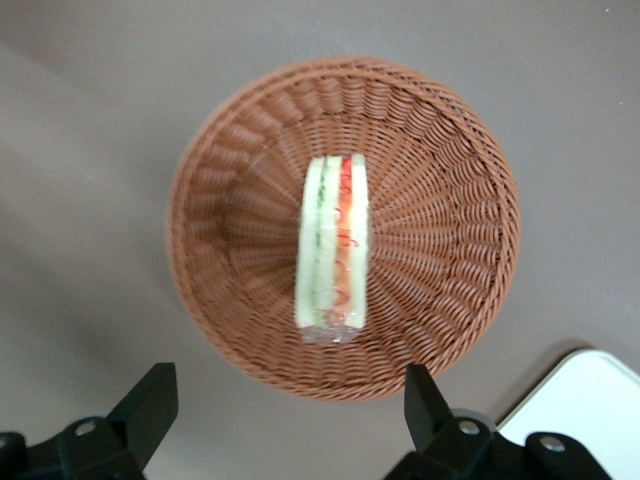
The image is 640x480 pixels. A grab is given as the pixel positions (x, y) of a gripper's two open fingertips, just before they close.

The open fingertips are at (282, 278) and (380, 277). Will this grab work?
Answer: Yes

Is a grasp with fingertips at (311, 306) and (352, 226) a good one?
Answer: No

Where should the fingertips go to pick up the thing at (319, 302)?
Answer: [[285, 267], [377, 267]]

